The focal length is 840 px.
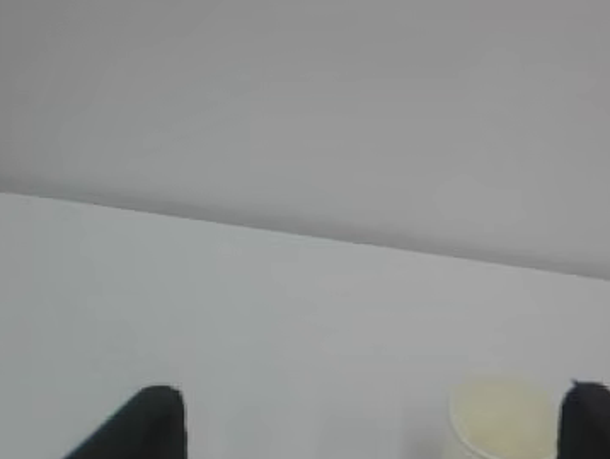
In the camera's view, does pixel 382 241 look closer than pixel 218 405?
No

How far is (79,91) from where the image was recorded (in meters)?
0.70

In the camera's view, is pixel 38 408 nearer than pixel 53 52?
Yes

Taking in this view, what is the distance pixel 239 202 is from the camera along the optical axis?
0.75 m

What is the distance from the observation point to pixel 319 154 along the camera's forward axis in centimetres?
70.9

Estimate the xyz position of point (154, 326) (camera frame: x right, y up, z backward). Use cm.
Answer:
(-10.9, -7.0, -61.7)

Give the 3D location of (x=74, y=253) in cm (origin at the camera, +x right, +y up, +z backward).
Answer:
(-18.2, -1.9, -67.9)

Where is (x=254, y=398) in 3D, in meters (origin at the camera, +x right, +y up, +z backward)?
(-0.034, -0.114, -0.569)

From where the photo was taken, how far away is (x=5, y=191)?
2.553 feet

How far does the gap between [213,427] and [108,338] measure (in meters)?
0.11

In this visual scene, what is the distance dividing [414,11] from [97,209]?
1.043ft

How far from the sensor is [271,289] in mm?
666

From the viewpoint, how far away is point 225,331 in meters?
0.62

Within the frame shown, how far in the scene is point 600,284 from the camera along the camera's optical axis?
28.25 inches

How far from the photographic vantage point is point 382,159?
0.70m

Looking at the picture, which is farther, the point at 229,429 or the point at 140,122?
the point at 140,122

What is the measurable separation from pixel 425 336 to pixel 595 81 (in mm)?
235

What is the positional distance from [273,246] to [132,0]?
224 mm

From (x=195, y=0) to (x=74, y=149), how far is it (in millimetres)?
185

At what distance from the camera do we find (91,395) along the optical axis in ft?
1.83

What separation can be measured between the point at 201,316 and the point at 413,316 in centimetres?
16.4
